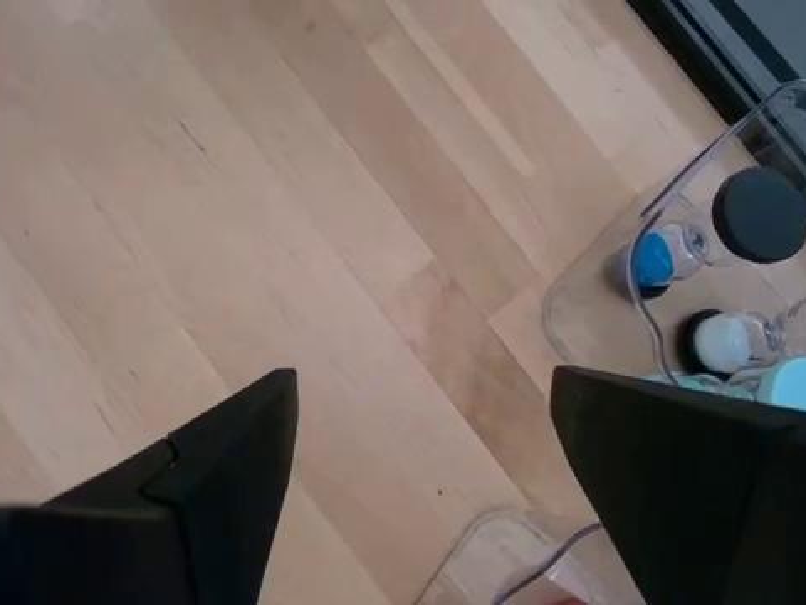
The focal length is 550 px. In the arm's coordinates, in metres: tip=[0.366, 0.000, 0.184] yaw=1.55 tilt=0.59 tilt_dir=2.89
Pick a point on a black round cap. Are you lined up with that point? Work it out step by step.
Black round cap: at (758, 207)
Where the gripper would land: (345, 409)
Error right in the picture ~ 0.184 m
Error up in the picture ~ 0.092 m
Picture right, in the arm's axes = (cos(yaw), sin(yaw)) = (cos(1.55), sin(1.55)) = (0.021, 1.000)
Picture up, in the arm's axes = (-sin(yaw), cos(yaw)) = (-1.000, 0.021)
Move = error right * picture right + error up * picture up = 0.184 * (0.021, 1.000) + 0.092 * (-1.000, 0.021) = (-0.088, 0.186) m
New position = tip + move = (0.366, 0.000) + (-0.088, 0.186) = (0.278, 0.186) m
Length of the move = sqrt((-0.088)**2 + 0.186**2) = 0.206 m
Lined up (within 0.02 m)? 0.206 >= 0.02, so no
